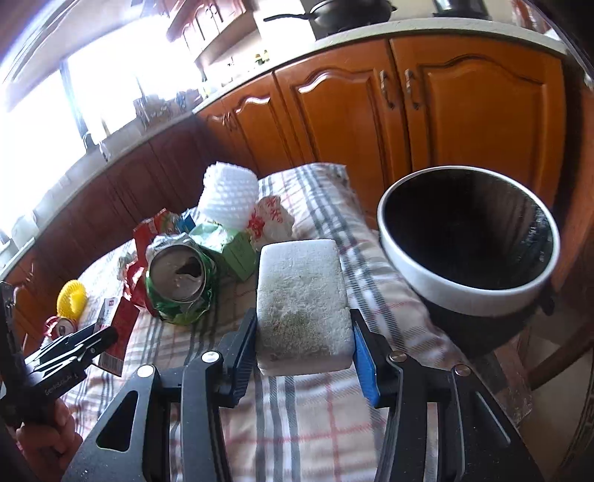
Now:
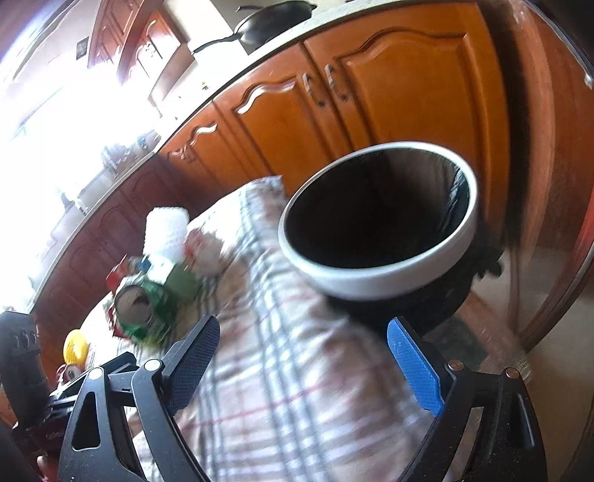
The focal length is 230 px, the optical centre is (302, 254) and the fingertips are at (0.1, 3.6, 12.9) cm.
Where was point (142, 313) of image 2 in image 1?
[189, 285]
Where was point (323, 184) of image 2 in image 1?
[411, 188]
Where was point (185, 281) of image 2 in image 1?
[245, 255]
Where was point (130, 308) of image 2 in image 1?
[172, 276]
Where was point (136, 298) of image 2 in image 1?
[182, 265]
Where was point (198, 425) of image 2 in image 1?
[254, 440]
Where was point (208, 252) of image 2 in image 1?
[282, 228]
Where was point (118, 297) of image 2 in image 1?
[156, 258]
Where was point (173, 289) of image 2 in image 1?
[227, 261]
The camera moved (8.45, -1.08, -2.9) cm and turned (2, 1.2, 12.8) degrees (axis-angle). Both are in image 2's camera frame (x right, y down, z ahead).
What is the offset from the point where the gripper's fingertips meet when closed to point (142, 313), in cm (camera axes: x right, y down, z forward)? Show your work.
Match in image 1: (189, 285)
Lens distortion: too large to triangulate
Depth by eye ≈ 19.9 cm
Right of the camera ≈ -17.3 cm
Down from the camera ≈ 6.3 cm
Offset = (right, down, depth) - fingertips = (-17.3, 6.3, 19.9) - (0.1, 3.6, 12.9) = (-17.4, 2.7, 7.0) cm
Between the fingers? no
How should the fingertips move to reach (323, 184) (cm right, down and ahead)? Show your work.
Match in image 1: (411, 188)
Lens distortion: too large to triangulate
Depth by eye ≈ 28.9 cm
Right of the camera ≈ 2.9 cm
Down from the camera ≈ -9.1 cm
Offset = (right, down, depth) - fingertips = (2.9, -9.1, 28.9) - (0.1, 3.6, 12.9) = (2.8, -12.7, 16.0) cm
Between the fingers? no
